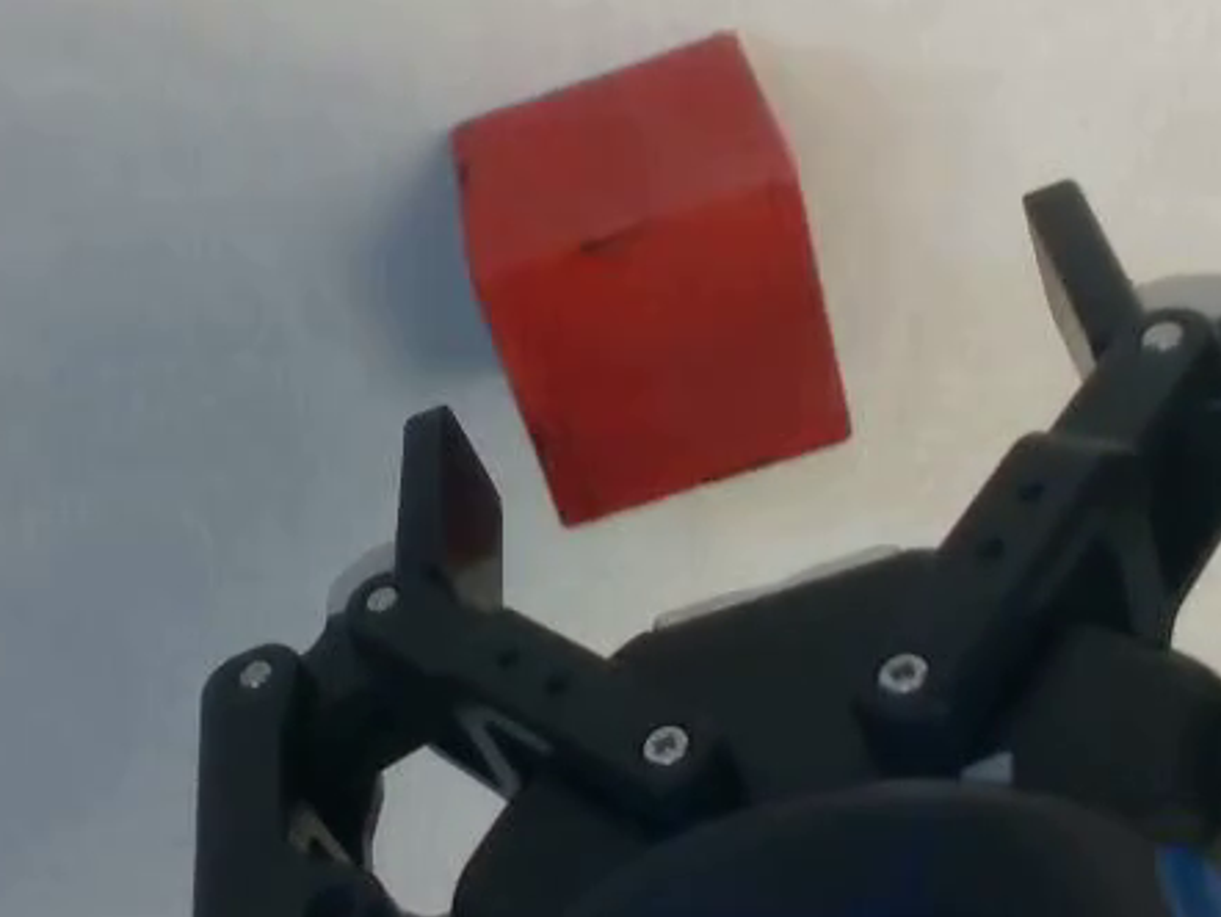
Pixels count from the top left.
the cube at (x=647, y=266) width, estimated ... 47 mm.
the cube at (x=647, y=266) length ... 66 mm.
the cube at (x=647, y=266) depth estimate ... 239 mm.
